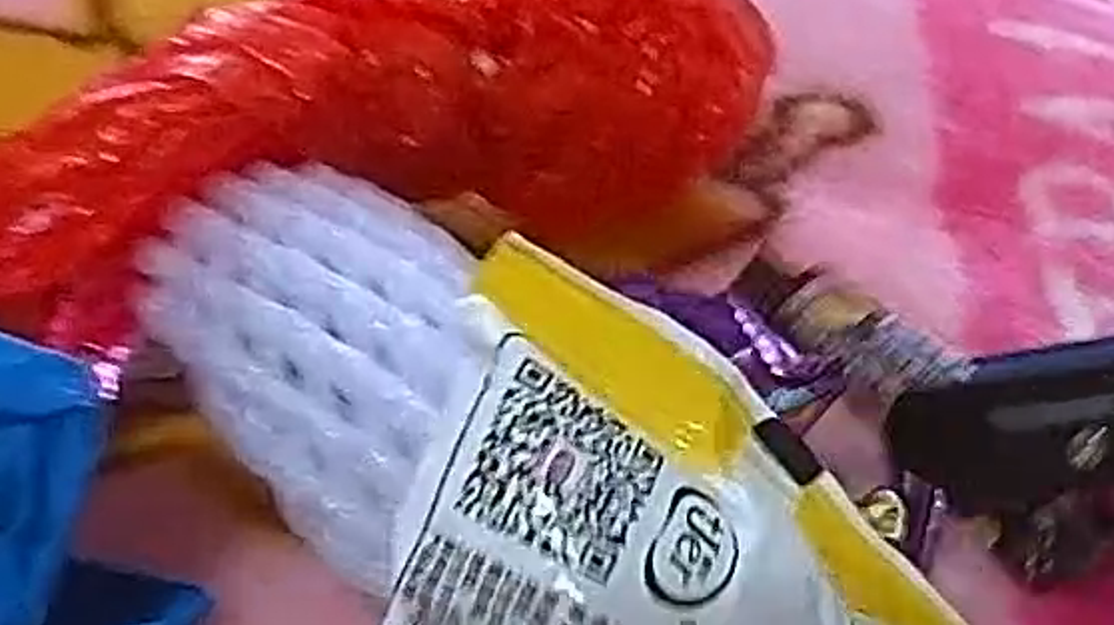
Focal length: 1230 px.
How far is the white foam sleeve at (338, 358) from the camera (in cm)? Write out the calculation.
Real size ~ 4.0 cm
Endpoints: (226, 448), (470, 254)
Apparent size = sqrt((470 - 226)**2 + (448 - 254)**2) = 312 px
Depth = focal length * real size / apparent size = 1230 * 4.0 / 312 = 15.8 cm
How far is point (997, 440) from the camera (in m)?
0.167
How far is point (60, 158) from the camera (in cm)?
15.6
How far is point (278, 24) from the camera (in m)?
0.172
